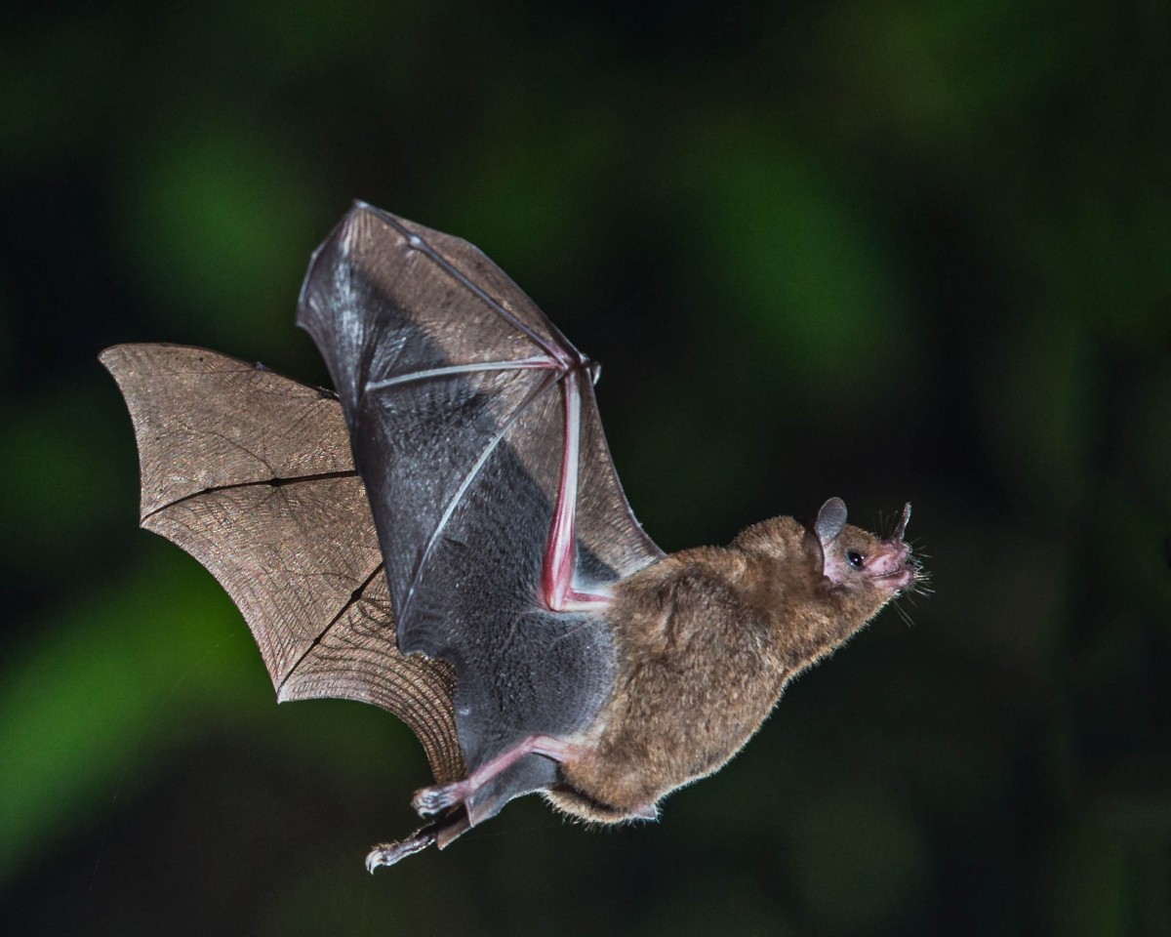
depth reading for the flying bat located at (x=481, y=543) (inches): 10.6
